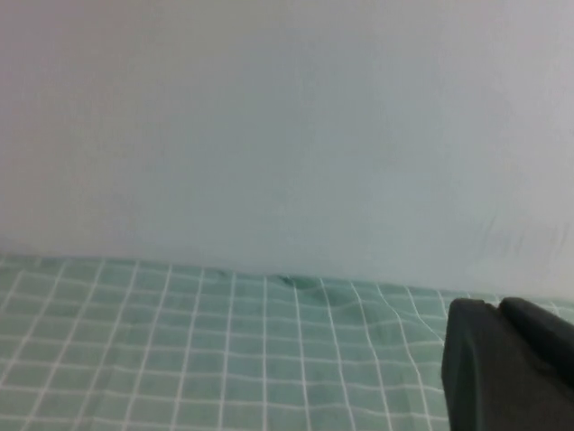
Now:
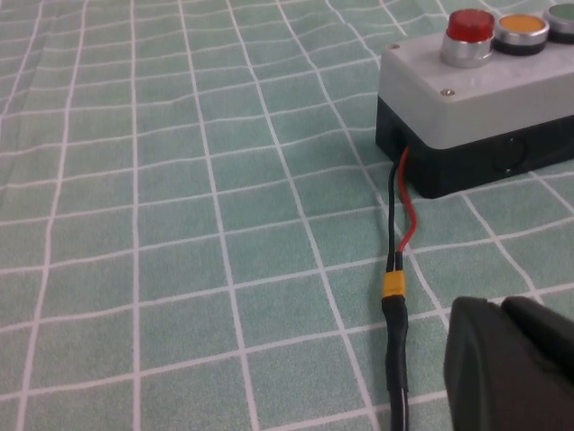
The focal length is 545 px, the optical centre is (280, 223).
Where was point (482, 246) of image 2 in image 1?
out of view
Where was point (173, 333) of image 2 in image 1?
out of view
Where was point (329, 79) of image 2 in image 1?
out of view
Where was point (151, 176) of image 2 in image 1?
out of view
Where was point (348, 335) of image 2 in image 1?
out of view
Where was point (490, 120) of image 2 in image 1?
out of view
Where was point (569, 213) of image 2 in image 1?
out of view
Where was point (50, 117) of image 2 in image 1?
out of view
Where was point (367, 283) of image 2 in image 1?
out of view
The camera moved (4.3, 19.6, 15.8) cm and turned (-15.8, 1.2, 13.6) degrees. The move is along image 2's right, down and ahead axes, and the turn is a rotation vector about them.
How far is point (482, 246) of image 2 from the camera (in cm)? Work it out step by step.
Same point in image 1: out of view, so can't triangulate
Estimated depth ≈ 29.2 cm
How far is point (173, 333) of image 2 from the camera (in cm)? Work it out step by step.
Same point in image 1: out of view, so can't triangulate
Estimated depth ≈ 26.8 cm
